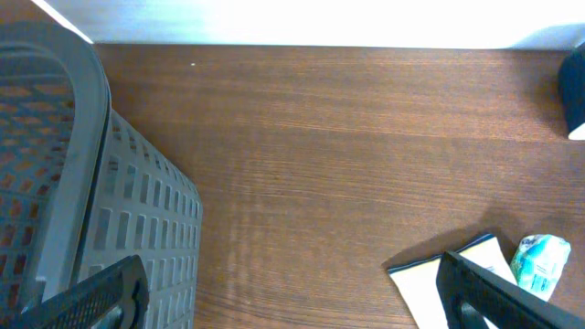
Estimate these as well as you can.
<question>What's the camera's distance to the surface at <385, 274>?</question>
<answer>About 0.388 m.</answer>
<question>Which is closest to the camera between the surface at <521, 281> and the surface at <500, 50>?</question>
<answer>The surface at <521, 281>.</answer>
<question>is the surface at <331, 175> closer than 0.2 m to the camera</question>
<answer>Nope.</answer>
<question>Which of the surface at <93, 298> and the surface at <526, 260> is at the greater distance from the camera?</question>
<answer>The surface at <526, 260>.</answer>
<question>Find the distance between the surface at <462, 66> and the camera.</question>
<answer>About 0.457 m.</answer>
